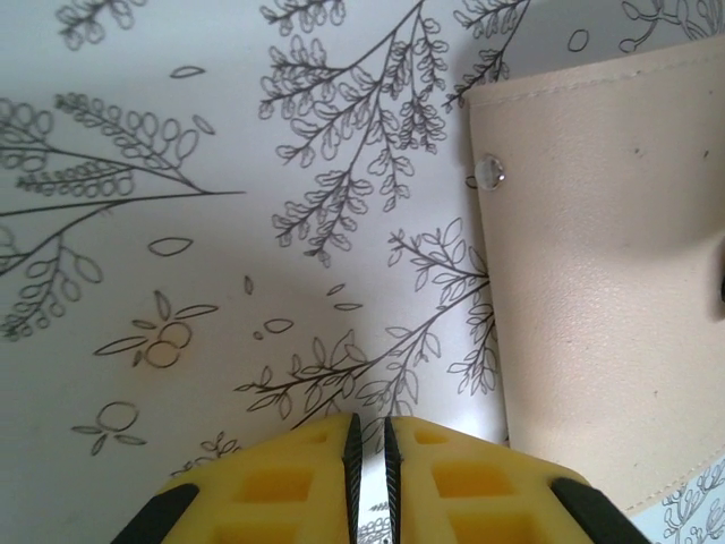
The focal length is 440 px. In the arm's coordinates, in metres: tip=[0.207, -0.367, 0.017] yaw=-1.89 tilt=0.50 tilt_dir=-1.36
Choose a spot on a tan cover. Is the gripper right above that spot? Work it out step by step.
Tan cover: pixel (605, 215)
Where the gripper would land: (369, 428)
Error right in the picture: about 0.041 m
Error up in the picture: about 0.046 m
Picture right, in the arm's axes = (cos(yaw), sin(yaw)) = (cos(-1.89), sin(-1.89)) = (-0.314, -0.949)
Picture up, in the arm's axes = (-sin(yaw), cos(yaw)) = (0.949, -0.314)
Move = error right * picture right + error up * picture up = 0.041 * (-0.314, -0.949) + 0.046 * (0.949, -0.314) = (0.031, -0.053) m
New position = tip + move = (0.207, -0.367) + (0.031, -0.053) = (0.238, -0.420) m
Length of the move = sqrt(0.031^2 + (-0.053)^2) = 0.061 m
Lined up (within 0.02 m)? 0.061 >= 0.02, so no
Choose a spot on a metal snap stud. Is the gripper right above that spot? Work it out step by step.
Metal snap stud: pixel (489, 175)
Where the gripper would land: (369, 428)
Error right in the picture: about 0.021 m
Error up in the picture: about 0.053 m
Picture right, in the arm's axes = (cos(yaw), sin(yaw)) = (cos(-1.89), sin(-1.89)) = (-0.314, -0.949)
Picture up, in the arm's axes = (-sin(yaw), cos(yaw)) = (0.949, -0.314)
Move = error right * picture right + error up * picture up = 0.021 * (-0.314, -0.949) + 0.053 * (0.949, -0.314) = (0.044, -0.037) m
New position = tip + move = (0.207, -0.367) + (0.044, -0.037) = (0.251, -0.404) m
Length of the move = sqrt(0.044^2 + (-0.037)^2) = 0.057 m
Lined up (within 0.02 m)? 0.057 >= 0.02, so no
